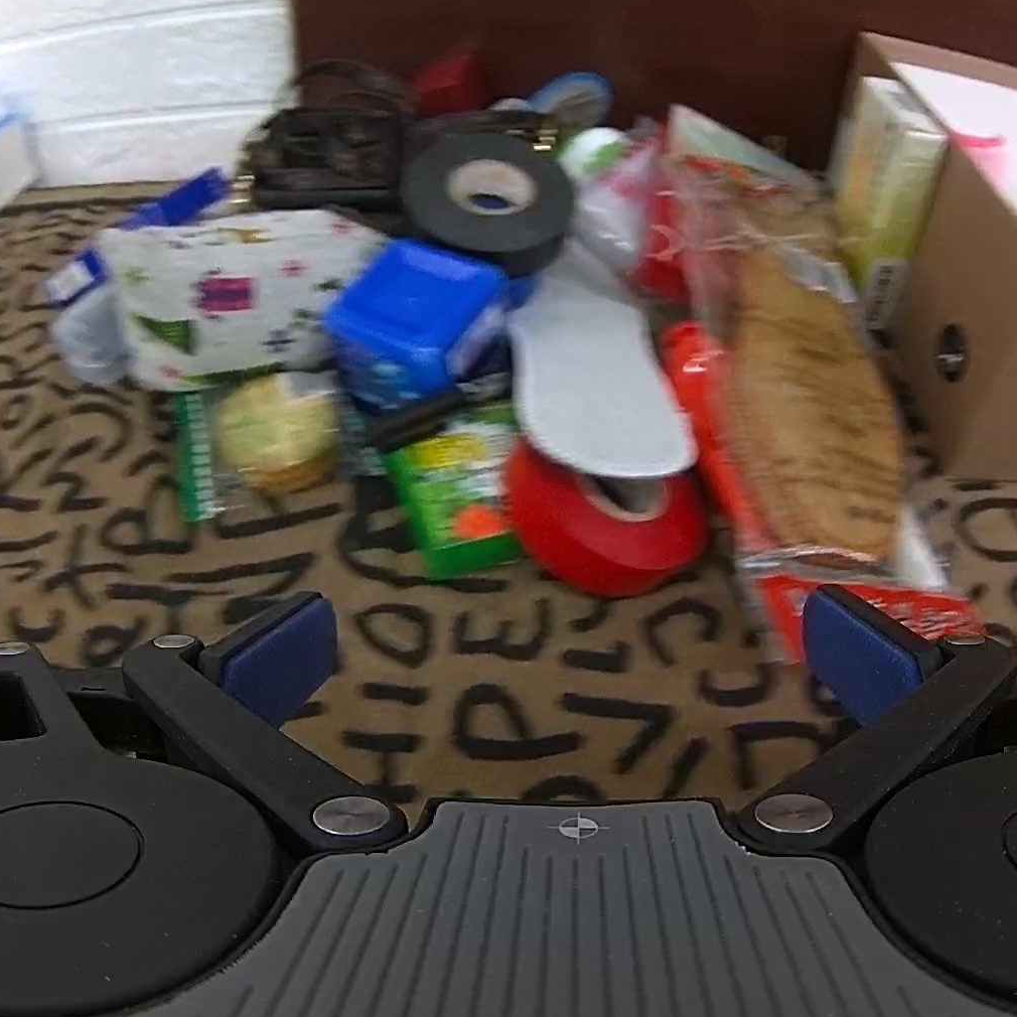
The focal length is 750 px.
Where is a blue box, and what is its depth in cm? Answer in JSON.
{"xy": [416, 320], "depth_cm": 27.0}
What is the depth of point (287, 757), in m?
0.069
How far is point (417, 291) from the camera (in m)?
0.281
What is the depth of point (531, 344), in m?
0.302
